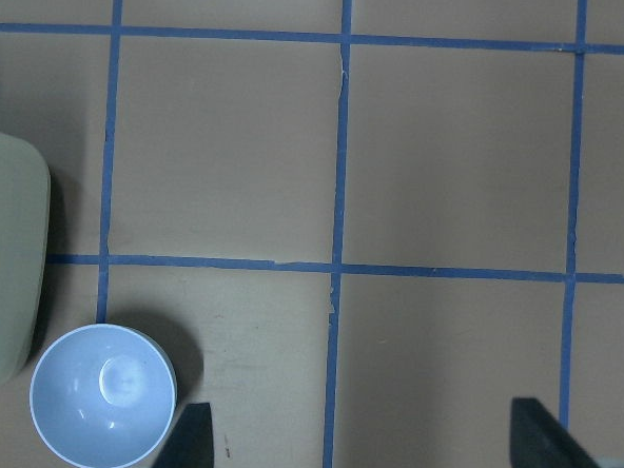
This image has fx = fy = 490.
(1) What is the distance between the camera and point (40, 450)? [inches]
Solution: approx. 20.0 inches
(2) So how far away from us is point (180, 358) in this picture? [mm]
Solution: approx. 503 millimetres
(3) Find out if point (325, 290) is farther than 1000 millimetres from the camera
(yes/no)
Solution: no
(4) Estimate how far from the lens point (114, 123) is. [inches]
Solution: approx. 20.0 inches
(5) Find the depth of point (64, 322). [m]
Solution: approx. 0.508 metres
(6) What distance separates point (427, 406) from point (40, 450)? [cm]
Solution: approx. 40.2 centimetres
